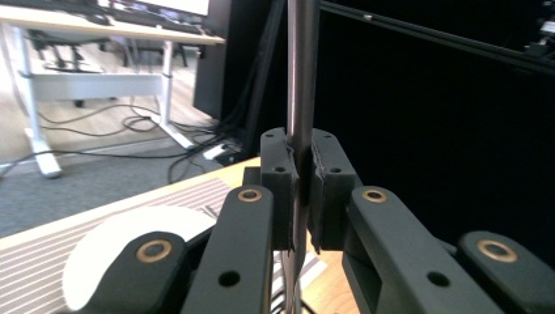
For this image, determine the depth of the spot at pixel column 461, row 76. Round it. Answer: ~0.73m
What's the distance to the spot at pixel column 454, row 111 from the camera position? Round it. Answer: ~0.76m
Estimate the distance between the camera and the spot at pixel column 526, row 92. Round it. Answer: ~0.65m
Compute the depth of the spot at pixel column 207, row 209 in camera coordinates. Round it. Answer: ~0.53m
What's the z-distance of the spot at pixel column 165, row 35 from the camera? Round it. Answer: ~1.62m
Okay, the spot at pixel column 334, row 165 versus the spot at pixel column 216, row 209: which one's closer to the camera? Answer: the spot at pixel column 334, row 165
